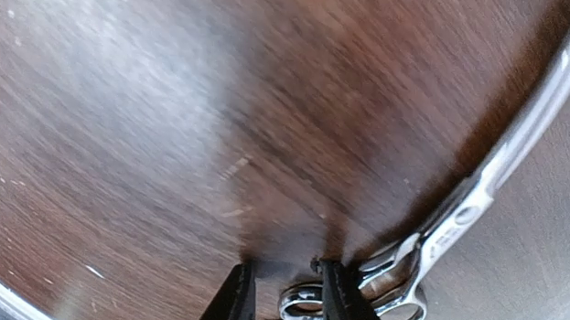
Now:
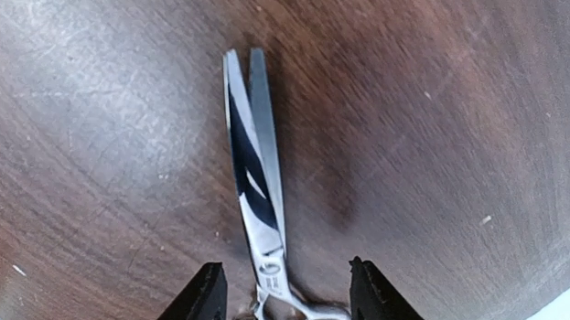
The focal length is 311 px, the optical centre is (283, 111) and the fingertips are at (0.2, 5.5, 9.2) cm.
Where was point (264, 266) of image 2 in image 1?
[461, 211]
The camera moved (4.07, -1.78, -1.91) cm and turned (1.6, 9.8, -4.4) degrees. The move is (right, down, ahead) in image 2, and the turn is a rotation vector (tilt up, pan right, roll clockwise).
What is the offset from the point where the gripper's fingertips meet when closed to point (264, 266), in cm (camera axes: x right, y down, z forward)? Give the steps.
Match in image 1: (461, 211)
Lens distortion: too large to triangulate
Estimated depth ~ 9.5 cm
Right of the camera ~ -0.6 cm
Down from the camera ~ 5.2 cm
From the fingertips = (right, down, depth) - fingertips = (-0.6, 5.2, 9.5) - (0.2, 5.5, 9.2) = (-0.8, -0.3, 0.3) cm
Is that point where the fingertips would close? yes
